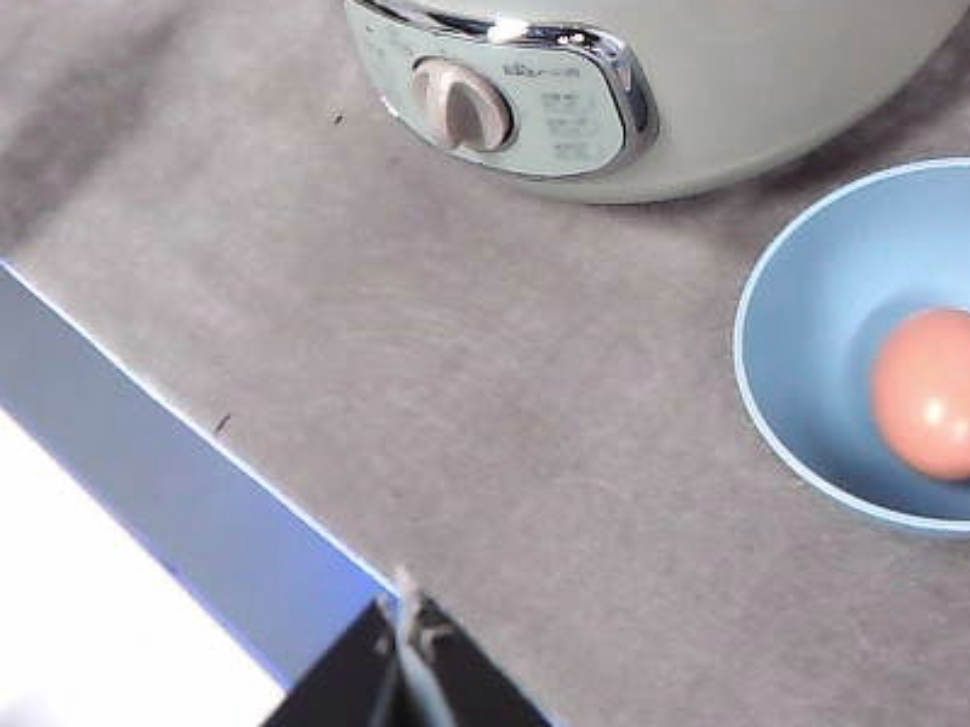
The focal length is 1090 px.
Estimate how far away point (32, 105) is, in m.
0.594
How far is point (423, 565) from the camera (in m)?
0.404
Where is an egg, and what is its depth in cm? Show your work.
Pixel: (949, 386)
Endpoints: (948, 308), (948, 478)
Span in pixels = 478 - 308 = 170 px
Real span: about 5.3 cm
Distance from the camera = focal length * real span / span in pixels = 1090 * 5.3 / 170 = 34.0 cm
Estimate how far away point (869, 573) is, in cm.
35.0
